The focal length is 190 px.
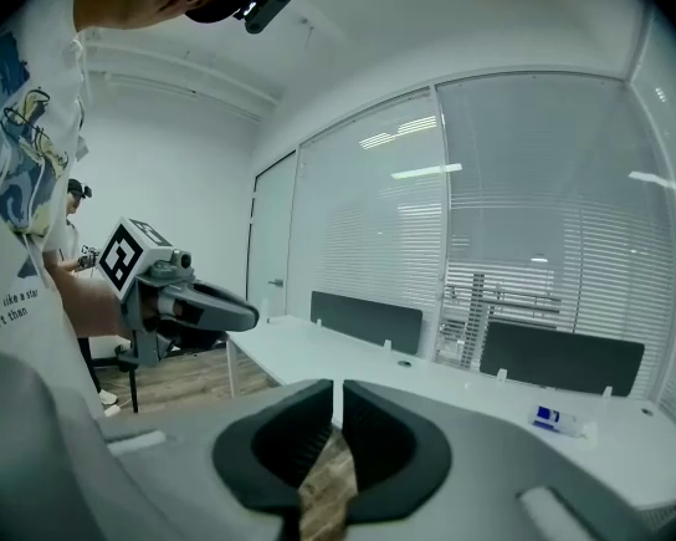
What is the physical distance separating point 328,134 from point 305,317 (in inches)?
61.68

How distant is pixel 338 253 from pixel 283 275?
690 millimetres

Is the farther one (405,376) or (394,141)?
(394,141)

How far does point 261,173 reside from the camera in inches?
89.05

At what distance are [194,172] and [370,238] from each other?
2422 mm

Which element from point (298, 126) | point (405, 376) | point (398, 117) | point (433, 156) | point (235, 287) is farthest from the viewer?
point (235, 287)

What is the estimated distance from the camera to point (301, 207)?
1590 millimetres

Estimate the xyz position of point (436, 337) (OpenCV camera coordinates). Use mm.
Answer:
(481, 319, 810)

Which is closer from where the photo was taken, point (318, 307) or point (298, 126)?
point (318, 307)

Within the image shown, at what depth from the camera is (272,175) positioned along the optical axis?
2059 mm

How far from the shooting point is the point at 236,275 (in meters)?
2.302

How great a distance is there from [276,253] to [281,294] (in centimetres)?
42.4

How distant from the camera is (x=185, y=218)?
187.6 centimetres

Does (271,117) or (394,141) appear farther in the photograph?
(271,117)

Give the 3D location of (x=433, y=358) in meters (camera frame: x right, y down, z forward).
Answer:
(0.469, 0.426, 0.800)

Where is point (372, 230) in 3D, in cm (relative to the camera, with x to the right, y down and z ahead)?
(20.6, -24.2, 111.5)

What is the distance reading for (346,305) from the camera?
115.7cm

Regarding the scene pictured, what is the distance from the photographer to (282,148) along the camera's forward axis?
1942 mm

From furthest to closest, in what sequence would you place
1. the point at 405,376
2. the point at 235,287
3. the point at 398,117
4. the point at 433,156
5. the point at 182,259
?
1. the point at 235,287
2. the point at 398,117
3. the point at 433,156
4. the point at 405,376
5. the point at 182,259

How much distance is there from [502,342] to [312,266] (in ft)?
4.127

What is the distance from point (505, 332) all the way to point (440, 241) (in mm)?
502

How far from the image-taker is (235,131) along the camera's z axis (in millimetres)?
2261

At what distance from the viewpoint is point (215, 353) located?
1988 millimetres
